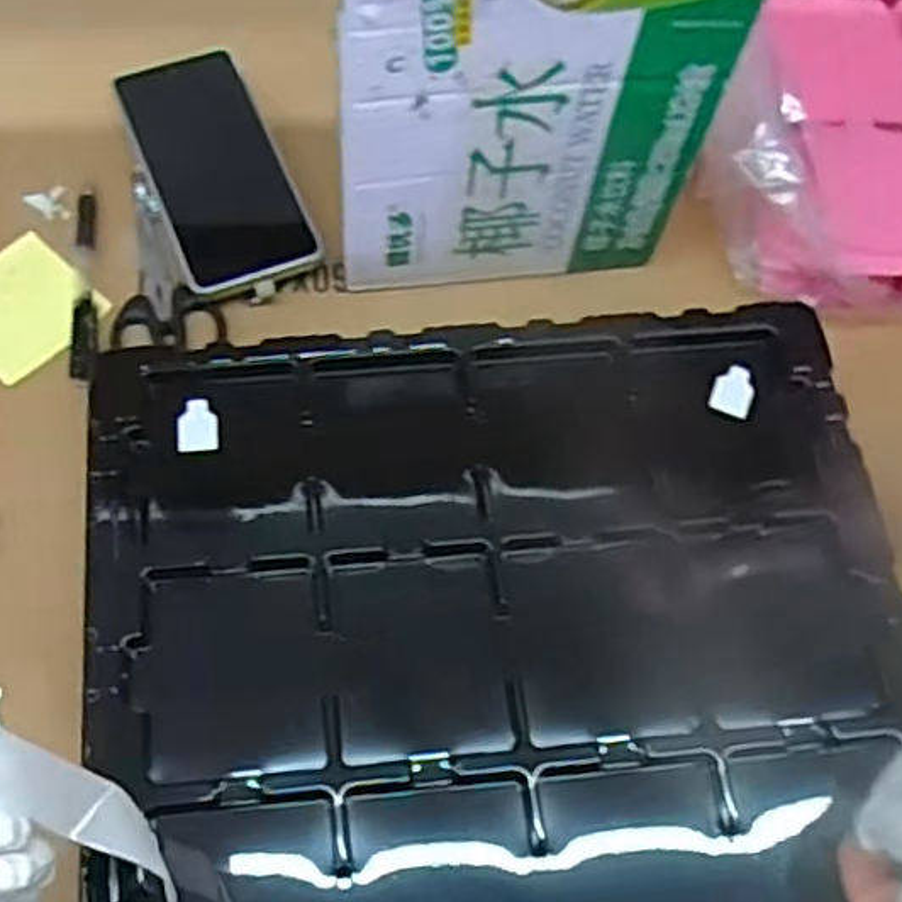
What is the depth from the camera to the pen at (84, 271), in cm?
56.3
